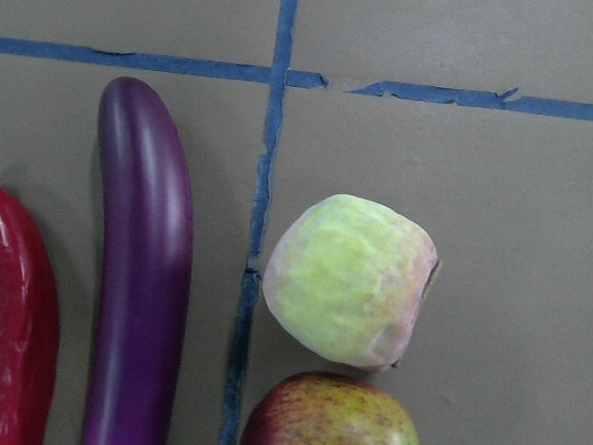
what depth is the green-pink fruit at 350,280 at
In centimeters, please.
Its depth is about 18.7 cm.
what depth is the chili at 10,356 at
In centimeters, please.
Its depth is about 22.9 cm.
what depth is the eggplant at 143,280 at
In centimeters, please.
Its depth is about 22.9 cm.
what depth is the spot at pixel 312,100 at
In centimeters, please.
Its depth is about 28.2 cm.
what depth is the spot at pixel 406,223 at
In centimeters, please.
Its depth is about 20.3 cm.
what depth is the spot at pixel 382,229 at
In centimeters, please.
Its depth is about 19.5 cm.
